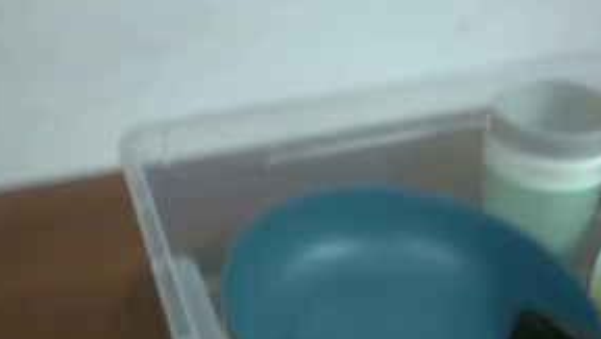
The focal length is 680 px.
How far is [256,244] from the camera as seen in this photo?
0.423 metres

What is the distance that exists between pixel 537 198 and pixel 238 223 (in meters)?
0.194

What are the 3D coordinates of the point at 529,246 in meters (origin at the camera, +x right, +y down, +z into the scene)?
(0.135, 0.045, 0.442)

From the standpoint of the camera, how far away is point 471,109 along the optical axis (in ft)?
1.638

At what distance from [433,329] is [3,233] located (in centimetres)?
34.4

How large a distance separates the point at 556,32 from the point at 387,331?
429 millimetres

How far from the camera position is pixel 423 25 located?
2.188ft

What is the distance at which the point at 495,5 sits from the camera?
0.684 m

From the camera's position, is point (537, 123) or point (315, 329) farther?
point (537, 123)

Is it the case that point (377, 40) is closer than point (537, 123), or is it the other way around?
point (537, 123)

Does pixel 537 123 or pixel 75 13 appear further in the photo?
pixel 75 13

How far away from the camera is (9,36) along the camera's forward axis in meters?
0.532

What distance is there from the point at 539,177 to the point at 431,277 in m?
0.092

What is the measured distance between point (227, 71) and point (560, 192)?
299 mm

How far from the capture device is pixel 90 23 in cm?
55.2

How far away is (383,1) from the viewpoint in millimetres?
638

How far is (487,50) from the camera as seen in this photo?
707 mm

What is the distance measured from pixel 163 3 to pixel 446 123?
25.4 cm

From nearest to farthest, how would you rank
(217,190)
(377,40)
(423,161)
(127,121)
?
(217,190), (423,161), (127,121), (377,40)

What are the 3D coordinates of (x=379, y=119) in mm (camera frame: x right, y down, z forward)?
(52, -35, 477)

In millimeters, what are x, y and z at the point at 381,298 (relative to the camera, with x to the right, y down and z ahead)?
(49, 81, 451)

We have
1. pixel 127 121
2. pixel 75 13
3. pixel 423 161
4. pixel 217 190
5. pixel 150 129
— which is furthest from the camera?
pixel 127 121

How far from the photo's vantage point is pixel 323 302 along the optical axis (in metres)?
0.441
